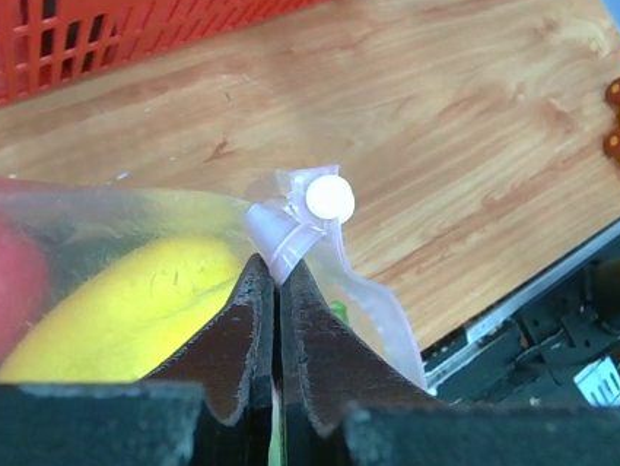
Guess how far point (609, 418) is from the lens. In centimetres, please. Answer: about 3.5 cm
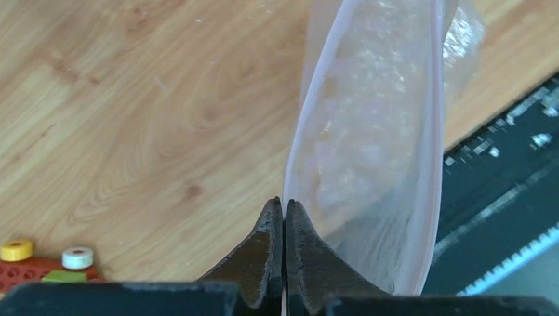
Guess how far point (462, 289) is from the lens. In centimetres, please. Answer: about 39.1 cm
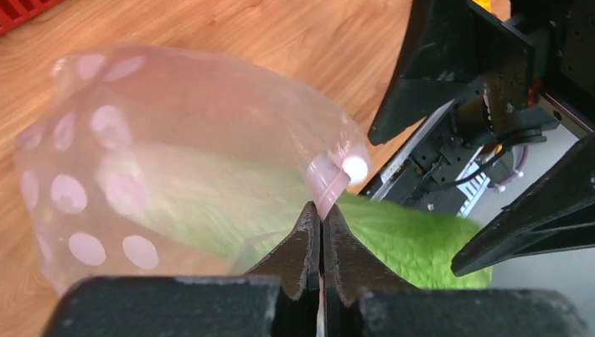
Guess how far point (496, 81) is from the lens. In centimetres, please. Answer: about 19.4 cm
